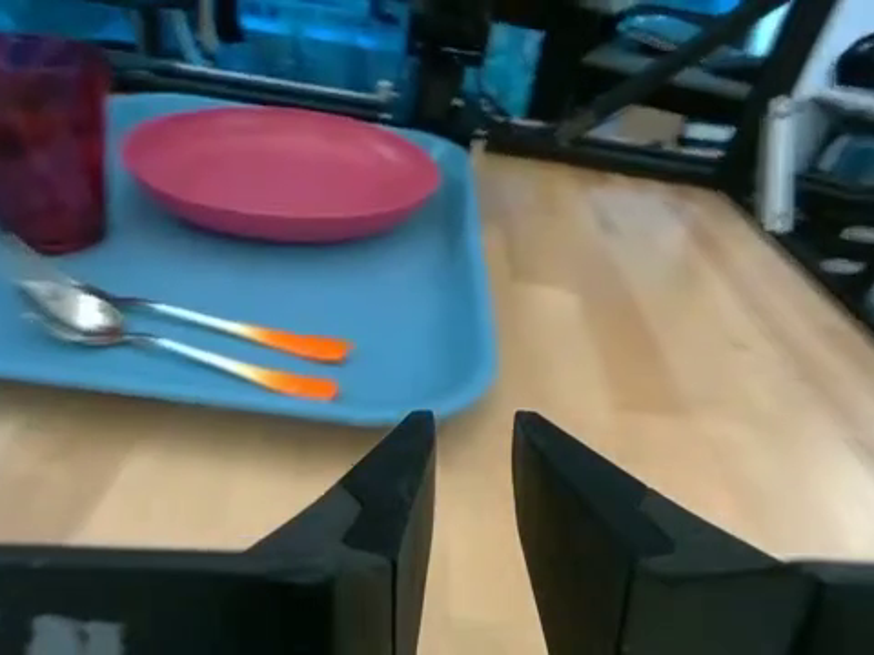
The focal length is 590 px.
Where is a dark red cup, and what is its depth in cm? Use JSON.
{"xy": [20, 80], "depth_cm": 31.4}
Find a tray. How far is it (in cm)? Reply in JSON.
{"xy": [388, 292], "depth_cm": 39.4}
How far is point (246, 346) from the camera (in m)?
0.328
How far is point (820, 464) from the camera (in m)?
0.311
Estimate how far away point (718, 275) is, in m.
0.493
